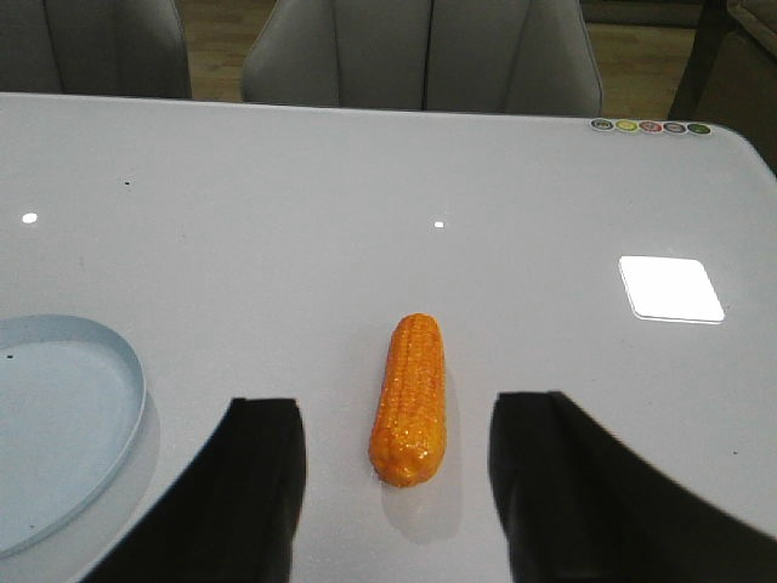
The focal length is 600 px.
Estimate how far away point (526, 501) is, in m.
0.09
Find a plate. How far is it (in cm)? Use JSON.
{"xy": [71, 375], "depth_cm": 42.6}
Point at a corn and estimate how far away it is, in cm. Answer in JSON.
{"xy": [408, 430], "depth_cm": 34.9}
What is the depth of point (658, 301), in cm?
49.8
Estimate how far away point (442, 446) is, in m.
0.36
